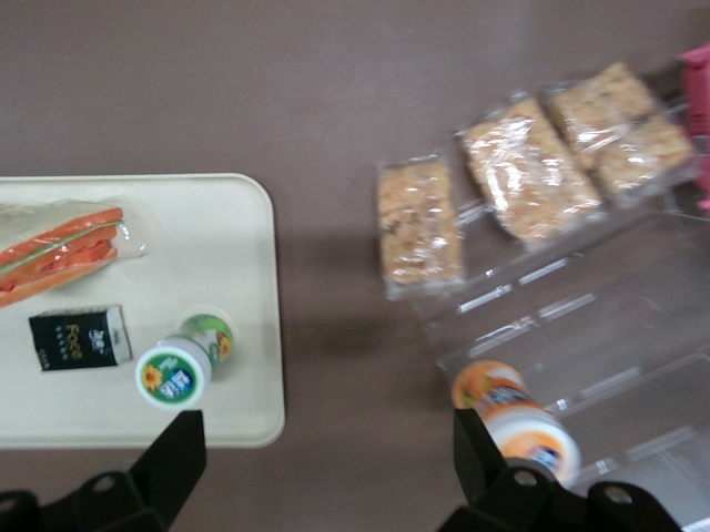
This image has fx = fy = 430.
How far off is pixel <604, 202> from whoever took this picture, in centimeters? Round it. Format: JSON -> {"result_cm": 34}
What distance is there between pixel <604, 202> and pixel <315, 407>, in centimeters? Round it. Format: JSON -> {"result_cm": 32}
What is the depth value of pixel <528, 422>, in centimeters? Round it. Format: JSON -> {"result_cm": 24}
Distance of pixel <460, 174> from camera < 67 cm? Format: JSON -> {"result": true}
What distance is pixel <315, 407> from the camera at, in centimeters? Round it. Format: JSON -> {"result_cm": 43}
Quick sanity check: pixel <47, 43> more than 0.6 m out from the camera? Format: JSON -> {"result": false}
